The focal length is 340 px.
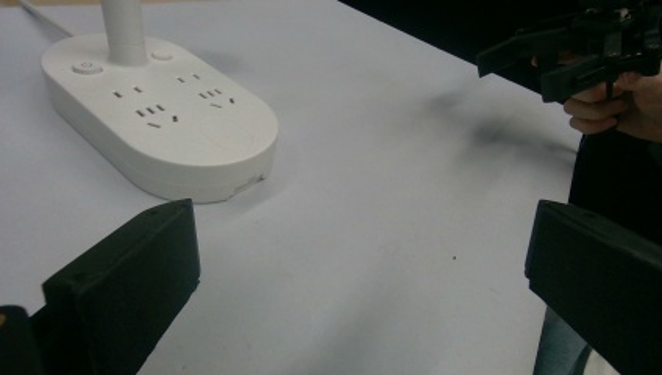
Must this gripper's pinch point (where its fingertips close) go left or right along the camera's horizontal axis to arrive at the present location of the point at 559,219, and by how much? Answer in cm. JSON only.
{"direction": "right", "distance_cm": 4.3}

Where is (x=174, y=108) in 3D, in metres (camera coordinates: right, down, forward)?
(-0.099, -0.050, 0.213)

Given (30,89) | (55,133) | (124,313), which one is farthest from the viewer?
(30,89)

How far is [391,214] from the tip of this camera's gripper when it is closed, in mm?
129

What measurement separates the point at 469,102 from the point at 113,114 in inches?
15.24

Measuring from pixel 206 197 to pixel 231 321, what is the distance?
7.4 cm

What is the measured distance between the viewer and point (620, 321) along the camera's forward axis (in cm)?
6.6

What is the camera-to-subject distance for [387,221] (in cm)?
23.3

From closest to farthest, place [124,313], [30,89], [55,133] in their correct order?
[124,313] → [55,133] → [30,89]

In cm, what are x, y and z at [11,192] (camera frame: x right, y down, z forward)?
(-16.6, 0.3, 17.5)

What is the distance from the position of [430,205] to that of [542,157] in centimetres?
19.7

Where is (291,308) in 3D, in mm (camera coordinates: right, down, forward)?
(-20, 60, 168)

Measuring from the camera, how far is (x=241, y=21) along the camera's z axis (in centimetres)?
43.2

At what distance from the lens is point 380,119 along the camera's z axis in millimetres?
337

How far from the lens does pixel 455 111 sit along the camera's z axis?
1.304 feet

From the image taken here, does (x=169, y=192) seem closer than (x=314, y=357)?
No

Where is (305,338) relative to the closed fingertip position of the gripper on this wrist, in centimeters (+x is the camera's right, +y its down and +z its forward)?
(-2.2, 6.3, 4.6)

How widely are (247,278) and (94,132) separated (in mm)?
129

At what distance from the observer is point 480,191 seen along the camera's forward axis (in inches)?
11.38

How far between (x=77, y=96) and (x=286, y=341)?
0.185 meters

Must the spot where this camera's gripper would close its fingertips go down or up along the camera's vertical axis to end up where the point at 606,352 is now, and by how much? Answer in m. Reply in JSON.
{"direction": "down", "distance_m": 0.026}

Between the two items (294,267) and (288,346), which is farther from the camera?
(294,267)

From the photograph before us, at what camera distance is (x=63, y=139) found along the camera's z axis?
0.690ft

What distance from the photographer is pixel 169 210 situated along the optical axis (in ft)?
0.266

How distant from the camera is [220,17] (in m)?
0.421

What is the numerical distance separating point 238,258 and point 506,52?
316 mm

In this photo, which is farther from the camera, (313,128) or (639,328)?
(313,128)
